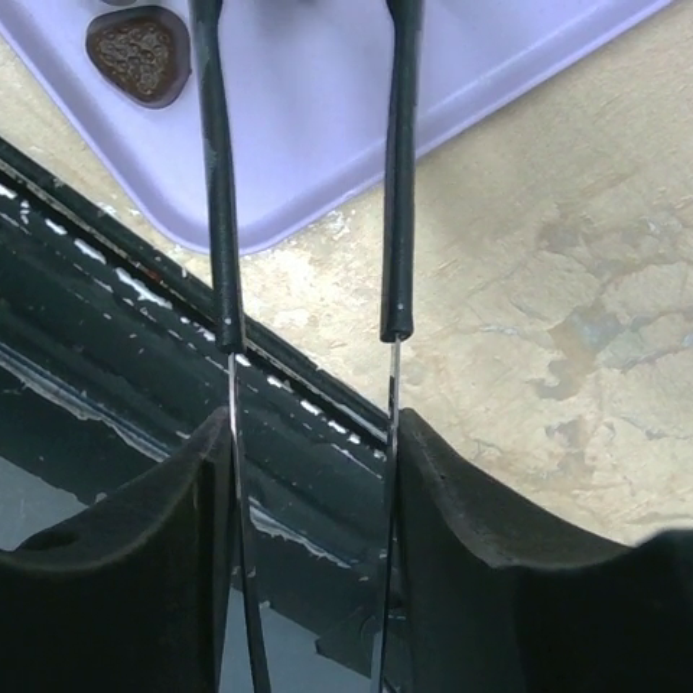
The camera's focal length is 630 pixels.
Prompt: Are you pointing at the chocolate at pixel (x=134, y=36) closely enough that the miss is under 3 cm? Answer yes or no.
Response: No.

Prompt: Determine the left-right offset of the tray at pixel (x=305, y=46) from the fingertips. Give it in cm.
Response: Left: 0.4 cm.

Prompt: What's the depth to the chocolate at pixel (x=134, y=36), in cm?
Response: Roughly 19.1 cm.

Prompt: Would the hand remain short of the tray following a 9 cm forward move along its axis? Answer yes or no.
Response: Yes.

